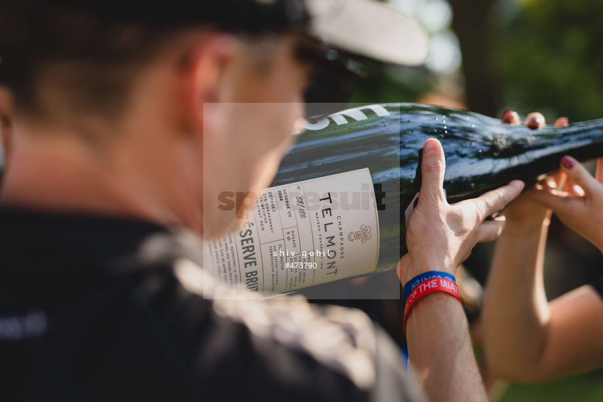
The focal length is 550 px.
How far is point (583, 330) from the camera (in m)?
0.88
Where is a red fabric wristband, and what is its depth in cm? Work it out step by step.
Location: (427, 290)
Endpoints: (404, 308), (451, 281)
Size in pixels = sqrt((451 - 404)^2 + (308 - 281)^2) = 54 px
Physical size: about 5.9 cm
Distance = focal length * physical size / size in pixels = 550 * 5.9 / 54 = 60.1 cm
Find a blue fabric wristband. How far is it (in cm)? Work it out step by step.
Location: (421, 279)
Endpoints: (402, 291), (447, 272)
Size in pixels = sqrt((447 - 402)^2 + (291 - 272)^2) = 49 px
Physical size: about 5.4 cm
Distance = focal length * physical size / size in pixels = 550 * 5.4 / 49 = 60.6 cm
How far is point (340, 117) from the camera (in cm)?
74.8
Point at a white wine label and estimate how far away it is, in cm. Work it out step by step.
Location: (301, 236)
Endpoints: (209, 270), (375, 207)
Size in pixels = sqrt((375 - 209)^2 + (270 - 207)^2) = 178 px
Physical size: about 20.9 cm
Distance = focal length * physical size / size in pixels = 550 * 20.9 / 178 = 64.6 cm
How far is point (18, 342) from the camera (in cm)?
38.3
